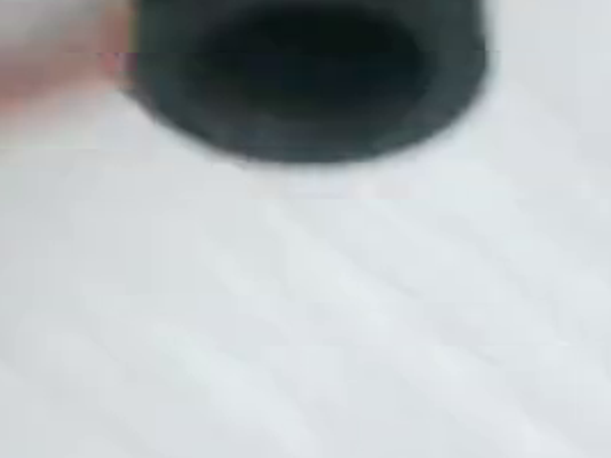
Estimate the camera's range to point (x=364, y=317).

29.8 cm.

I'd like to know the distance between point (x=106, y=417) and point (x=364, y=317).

7.7 cm.

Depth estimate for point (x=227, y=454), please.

28.7 cm.

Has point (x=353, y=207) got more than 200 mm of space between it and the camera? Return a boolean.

True

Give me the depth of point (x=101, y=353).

30.0 cm.

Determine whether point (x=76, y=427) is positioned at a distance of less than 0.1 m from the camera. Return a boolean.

False

